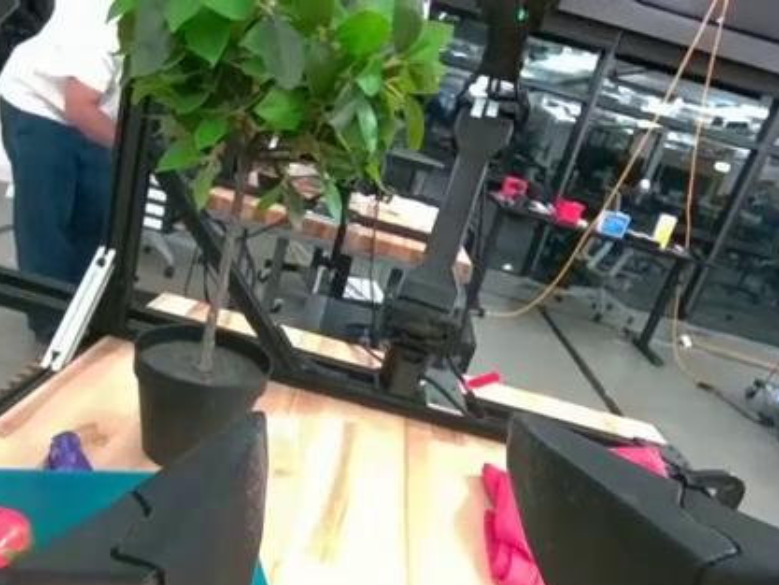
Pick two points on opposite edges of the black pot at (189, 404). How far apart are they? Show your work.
Real size ≈ 10.1 cm
Edges: (141, 398), (264, 386)
Size in pixels = √((264 − 141)² + (398 − 386)²) = 124 px
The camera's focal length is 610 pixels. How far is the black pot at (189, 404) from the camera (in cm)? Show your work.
Depth = focal length × real size ÷ size in pixels = 610 × 10.1 ÷ 124 = 49.7 cm
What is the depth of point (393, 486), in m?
0.590
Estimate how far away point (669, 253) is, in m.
4.060
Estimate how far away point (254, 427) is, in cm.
9.9
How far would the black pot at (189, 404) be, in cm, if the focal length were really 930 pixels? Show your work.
Depth = focal length × real size ÷ size in pixels = 930 × 10.1 ÷ 124 = 75.8 cm
